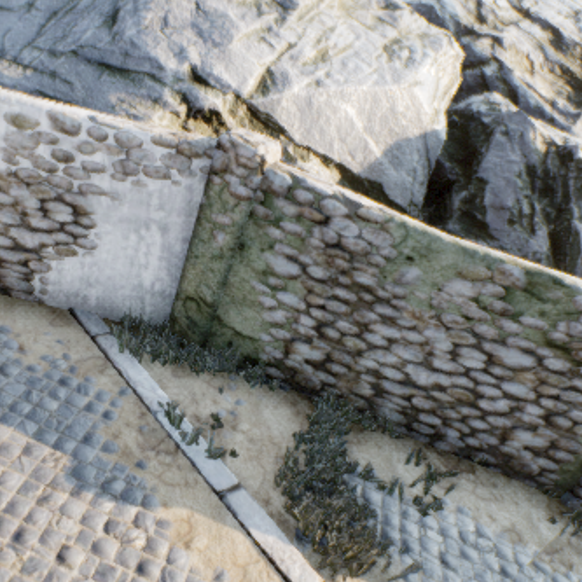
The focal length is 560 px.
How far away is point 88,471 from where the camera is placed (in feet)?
19.5

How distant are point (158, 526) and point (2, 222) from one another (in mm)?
4787

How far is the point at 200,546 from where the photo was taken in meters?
5.69

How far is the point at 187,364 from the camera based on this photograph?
7973mm

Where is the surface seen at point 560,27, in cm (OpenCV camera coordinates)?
(643, -642, 1598)

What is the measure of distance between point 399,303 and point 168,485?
3.82m

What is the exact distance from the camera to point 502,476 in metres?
8.66

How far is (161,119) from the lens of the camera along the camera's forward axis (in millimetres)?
7937

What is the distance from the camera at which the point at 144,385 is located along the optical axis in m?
7.41

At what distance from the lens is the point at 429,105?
10515 millimetres

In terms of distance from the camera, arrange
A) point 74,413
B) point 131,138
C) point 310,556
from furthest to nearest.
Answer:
point 131,138
point 74,413
point 310,556

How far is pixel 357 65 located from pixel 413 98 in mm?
1114

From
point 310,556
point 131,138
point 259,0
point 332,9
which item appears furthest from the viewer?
point 332,9

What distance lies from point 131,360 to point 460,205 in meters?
6.03

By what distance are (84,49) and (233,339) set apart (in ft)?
16.4

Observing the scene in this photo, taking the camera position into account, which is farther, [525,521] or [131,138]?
[525,521]

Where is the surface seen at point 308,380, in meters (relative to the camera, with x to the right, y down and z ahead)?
(0.21, 1.37, 8.50)

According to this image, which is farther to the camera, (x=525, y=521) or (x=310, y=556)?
(x=525, y=521)

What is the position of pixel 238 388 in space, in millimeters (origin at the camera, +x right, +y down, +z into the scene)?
(-816, 1471, 8168)

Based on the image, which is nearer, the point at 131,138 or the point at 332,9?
the point at 131,138

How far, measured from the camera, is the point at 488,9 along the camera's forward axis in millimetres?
15470

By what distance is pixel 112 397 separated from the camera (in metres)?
7.07

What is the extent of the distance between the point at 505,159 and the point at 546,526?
5740mm
